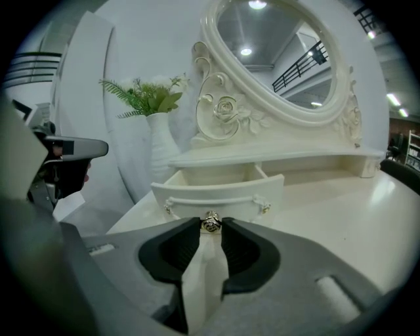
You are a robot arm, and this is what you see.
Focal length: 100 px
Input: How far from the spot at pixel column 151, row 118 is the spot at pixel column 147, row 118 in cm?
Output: 1.3 centimeters.
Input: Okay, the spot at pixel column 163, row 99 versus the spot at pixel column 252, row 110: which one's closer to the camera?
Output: The spot at pixel column 163, row 99.
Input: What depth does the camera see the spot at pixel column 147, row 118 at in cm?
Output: 20.5 centimeters.
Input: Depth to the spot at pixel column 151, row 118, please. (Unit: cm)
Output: 20.5 centimeters.
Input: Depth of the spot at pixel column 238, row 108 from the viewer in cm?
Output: 23.7 centimeters.
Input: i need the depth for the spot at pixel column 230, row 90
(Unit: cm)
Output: 22.2 centimeters.
